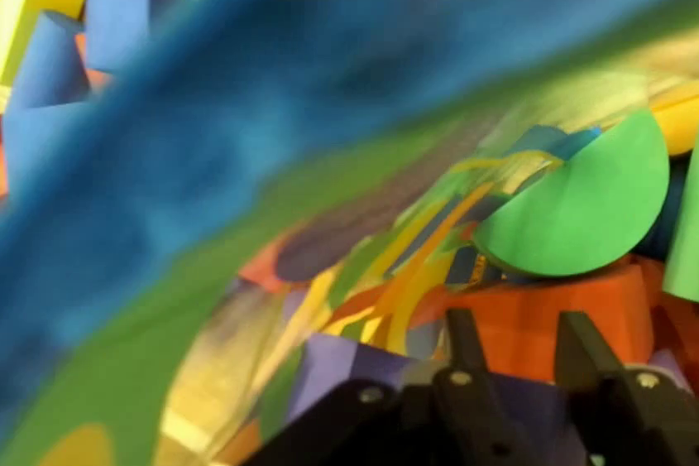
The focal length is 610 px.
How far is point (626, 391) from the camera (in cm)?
12.5
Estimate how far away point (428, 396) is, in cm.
12.6
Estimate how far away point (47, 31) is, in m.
0.384
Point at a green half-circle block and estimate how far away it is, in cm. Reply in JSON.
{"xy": [577, 218], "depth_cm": 26.8}
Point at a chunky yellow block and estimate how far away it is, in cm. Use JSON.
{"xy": [22, 18], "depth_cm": 39.6}
